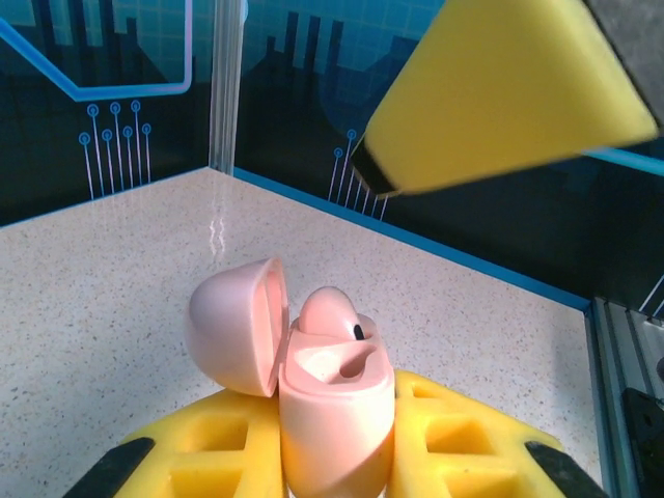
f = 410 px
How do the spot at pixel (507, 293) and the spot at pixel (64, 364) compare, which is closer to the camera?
spot at pixel (64, 364)
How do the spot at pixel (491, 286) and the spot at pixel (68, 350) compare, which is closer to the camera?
spot at pixel (68, 350)
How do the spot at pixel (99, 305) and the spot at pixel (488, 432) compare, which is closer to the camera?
spot at pixel (488, 432)
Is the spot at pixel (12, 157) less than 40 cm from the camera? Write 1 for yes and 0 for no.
0
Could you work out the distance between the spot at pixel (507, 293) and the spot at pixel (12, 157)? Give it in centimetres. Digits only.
69.6
